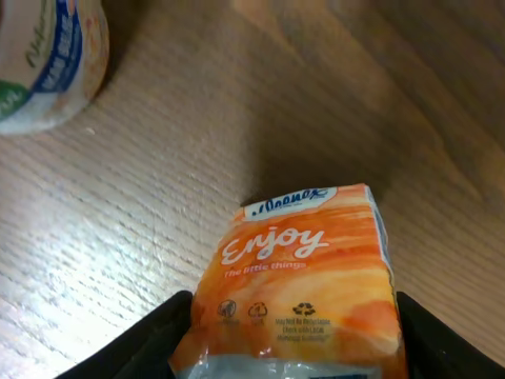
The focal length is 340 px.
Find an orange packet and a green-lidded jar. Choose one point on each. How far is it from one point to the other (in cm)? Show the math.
Orange packet: pixel (296, 306), depth ≈ 7.1 cm
Green-lidded jar: pixel (28, 46), depth ≈ 7.8 cm
Offset in the image plane ≈ 8.4 cm
Depth offset = 7.8 - 7.1 = 0.7 cm
Distance = √(offset in the image plane² + depth offset²) = √(8.4² + 0.7²) = 8.4 cm
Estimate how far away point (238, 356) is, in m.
0.069
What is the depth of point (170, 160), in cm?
13.5
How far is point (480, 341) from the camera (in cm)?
17.5
